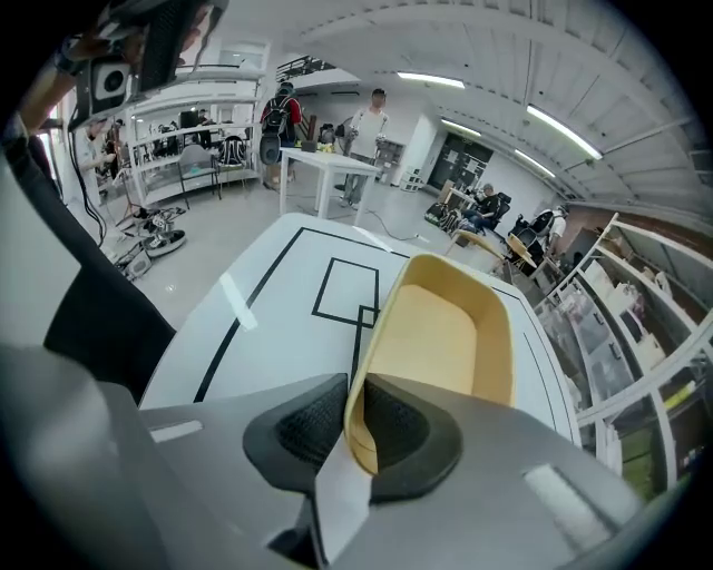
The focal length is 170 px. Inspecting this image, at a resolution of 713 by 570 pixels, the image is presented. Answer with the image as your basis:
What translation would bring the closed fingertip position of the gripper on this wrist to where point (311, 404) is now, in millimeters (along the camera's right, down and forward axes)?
(-10, -10, -52)

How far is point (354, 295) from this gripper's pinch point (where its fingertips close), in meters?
0.11

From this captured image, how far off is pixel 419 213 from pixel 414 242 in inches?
58.57

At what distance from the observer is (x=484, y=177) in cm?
376.2

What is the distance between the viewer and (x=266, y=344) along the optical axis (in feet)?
0.49

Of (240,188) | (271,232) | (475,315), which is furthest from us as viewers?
(240,188)

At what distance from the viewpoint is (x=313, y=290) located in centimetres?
19.8

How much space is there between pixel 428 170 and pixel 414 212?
2871mm

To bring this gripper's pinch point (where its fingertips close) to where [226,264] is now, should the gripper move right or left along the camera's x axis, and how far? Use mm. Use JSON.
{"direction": "left", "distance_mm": 1041}

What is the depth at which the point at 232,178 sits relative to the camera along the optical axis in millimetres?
2041

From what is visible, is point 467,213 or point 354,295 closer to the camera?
point 354,295

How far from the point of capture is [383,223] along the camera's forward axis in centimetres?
237.5

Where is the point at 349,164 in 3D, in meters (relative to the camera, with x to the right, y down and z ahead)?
(-0.051, -0.960, 1.118)

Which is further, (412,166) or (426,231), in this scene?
(412,166)

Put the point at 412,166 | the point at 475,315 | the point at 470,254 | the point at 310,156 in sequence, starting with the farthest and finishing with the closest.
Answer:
1. the point at 412,166
2. the point at 470,254
3. the point at 310,156
4. the point at 475,315

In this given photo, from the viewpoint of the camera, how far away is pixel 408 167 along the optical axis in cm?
408.6

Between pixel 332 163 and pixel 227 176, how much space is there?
7.771 ft

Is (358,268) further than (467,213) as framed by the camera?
No

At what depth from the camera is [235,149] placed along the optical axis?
1.55 meters

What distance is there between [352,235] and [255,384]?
0.26m

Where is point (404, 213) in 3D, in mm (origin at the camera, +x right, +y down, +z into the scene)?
(935, -1454, 2990)

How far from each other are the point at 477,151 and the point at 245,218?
20.086ft

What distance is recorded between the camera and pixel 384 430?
0.07m

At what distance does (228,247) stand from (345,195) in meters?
1.81

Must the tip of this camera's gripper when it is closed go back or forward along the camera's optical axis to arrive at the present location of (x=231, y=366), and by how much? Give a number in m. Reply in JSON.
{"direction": "forward", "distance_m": 0.022}

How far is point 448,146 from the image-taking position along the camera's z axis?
388.1cm

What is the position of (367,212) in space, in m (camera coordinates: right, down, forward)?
(0.174, -1.214, 2.504)
